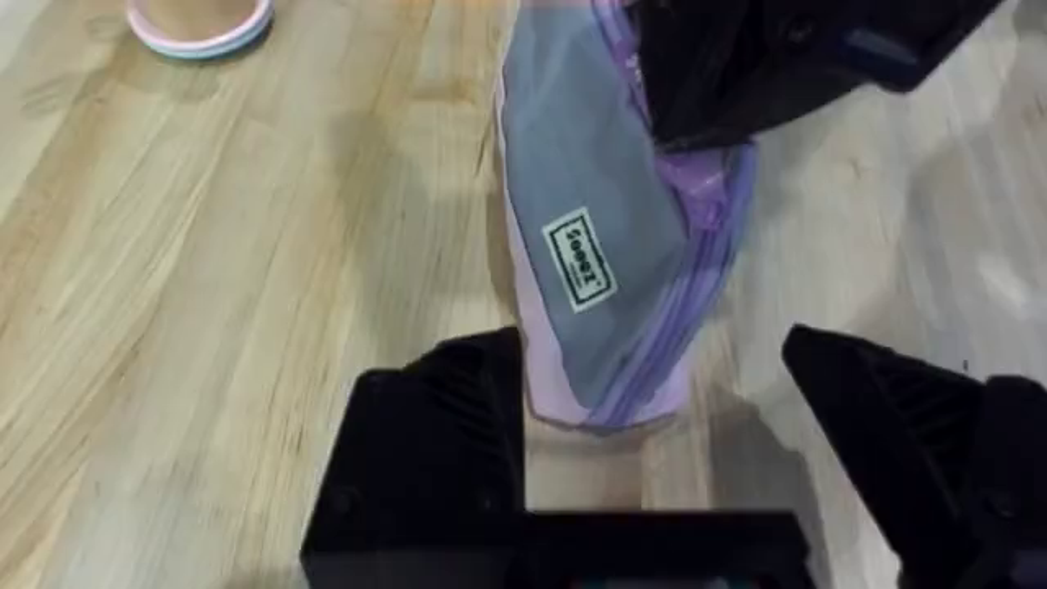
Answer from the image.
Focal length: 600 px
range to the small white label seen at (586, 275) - 23.7 cm.
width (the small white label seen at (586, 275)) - 1.9 cm.
